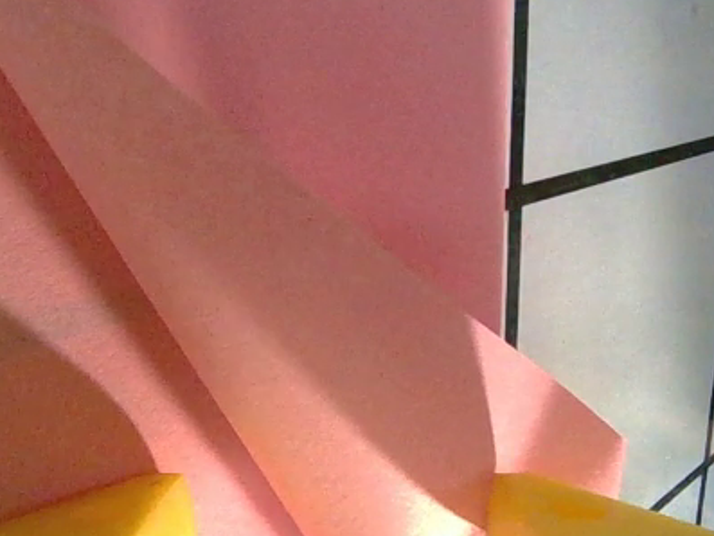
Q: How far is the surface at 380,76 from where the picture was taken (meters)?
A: 0.101 m
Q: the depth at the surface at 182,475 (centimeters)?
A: 9.3 cm
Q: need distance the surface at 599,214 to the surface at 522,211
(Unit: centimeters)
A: 2.7 cm
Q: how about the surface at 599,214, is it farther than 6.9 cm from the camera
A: yep
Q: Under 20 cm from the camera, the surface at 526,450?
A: yep
